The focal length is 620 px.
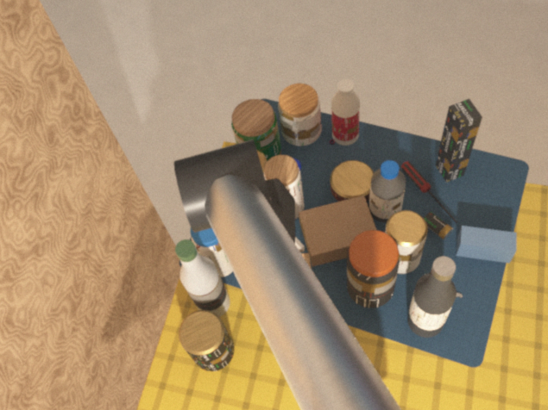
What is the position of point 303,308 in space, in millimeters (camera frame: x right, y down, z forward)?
(26, 93, 557)

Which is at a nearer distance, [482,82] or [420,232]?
[420,232]

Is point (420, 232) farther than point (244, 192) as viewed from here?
Yes

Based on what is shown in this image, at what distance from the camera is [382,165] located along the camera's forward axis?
105.2cm

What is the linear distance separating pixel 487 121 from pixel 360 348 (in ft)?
6.492

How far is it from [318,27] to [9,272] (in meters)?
1.911

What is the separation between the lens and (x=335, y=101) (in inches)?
45.58

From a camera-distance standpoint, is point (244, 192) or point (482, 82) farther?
point (482, 82)

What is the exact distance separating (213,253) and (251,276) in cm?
43.8

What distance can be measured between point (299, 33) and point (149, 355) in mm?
1509

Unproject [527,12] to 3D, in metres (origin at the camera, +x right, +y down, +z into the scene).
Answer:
(1.034, -0.787, 2.565)

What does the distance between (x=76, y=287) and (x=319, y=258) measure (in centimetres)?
56.0

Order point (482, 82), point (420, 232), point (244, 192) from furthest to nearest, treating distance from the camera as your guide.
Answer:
point (482, 82) > point (420, 232) > point (244, 192)

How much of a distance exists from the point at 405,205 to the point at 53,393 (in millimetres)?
828

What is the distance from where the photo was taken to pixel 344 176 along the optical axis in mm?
1175

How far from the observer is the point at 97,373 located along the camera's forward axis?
150.0 centimetres

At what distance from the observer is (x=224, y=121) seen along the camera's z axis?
245.4 centimetres

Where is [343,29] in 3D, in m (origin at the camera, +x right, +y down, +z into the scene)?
(0.294, -0.740, 2.624)

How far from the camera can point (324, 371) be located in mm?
504

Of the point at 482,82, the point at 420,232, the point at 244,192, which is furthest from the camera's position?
the point at 482,82

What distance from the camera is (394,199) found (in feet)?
3.560

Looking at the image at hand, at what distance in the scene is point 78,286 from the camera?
4.391ft

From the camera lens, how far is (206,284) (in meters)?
0.978
